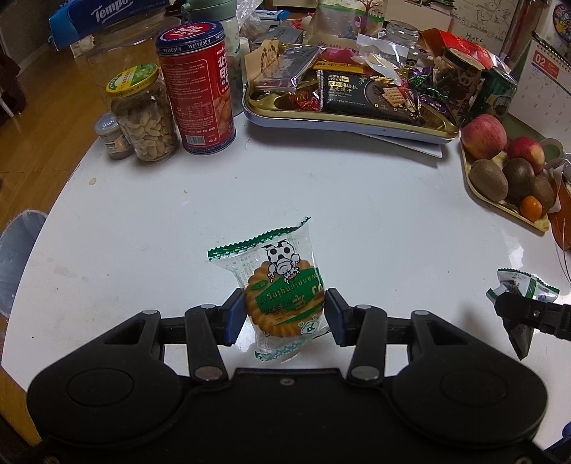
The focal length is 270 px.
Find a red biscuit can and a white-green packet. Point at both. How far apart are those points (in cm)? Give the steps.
Red biscuit can: pixel (191, 52), depth ≈ 19.9 cm
White-green packet: pixel (276, 270), depth ≈ 15.3 cm
Difference across the image ≈ 21.2 cm
Depth difference = 19.9 - 15.3 = 4.6 cm
Straight-line distance = sqrt(difference across the image^2 + depth difference^2) = sqrt(21.2^2 + 4.6^2) = 21.7 cm
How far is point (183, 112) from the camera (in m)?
0.263
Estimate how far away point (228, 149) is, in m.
0.326
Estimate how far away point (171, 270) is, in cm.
24.2
